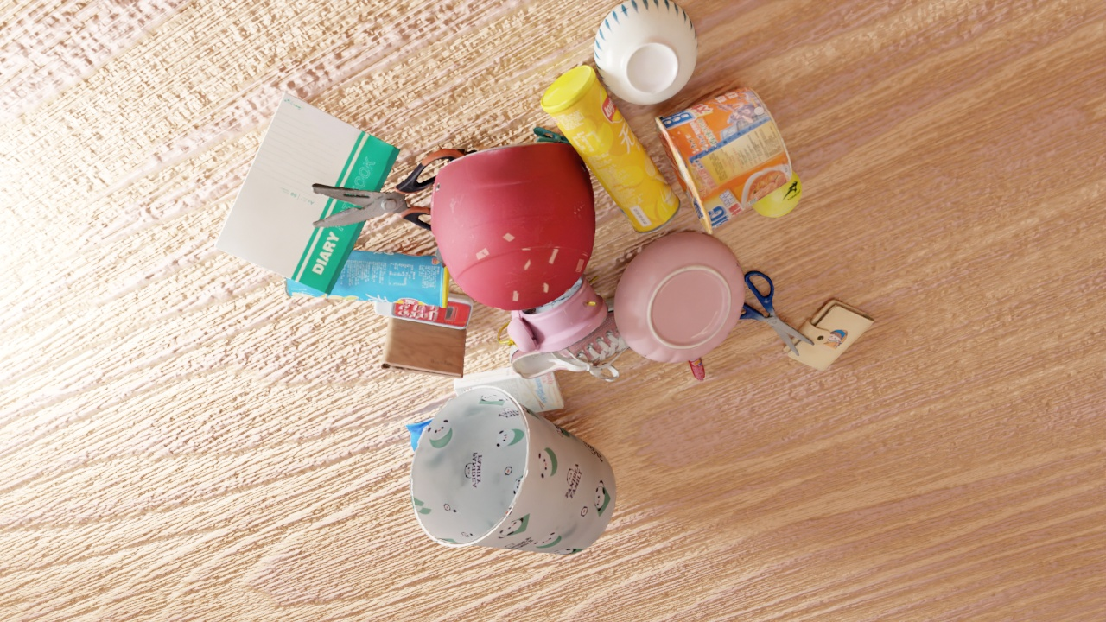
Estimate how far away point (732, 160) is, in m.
0.87
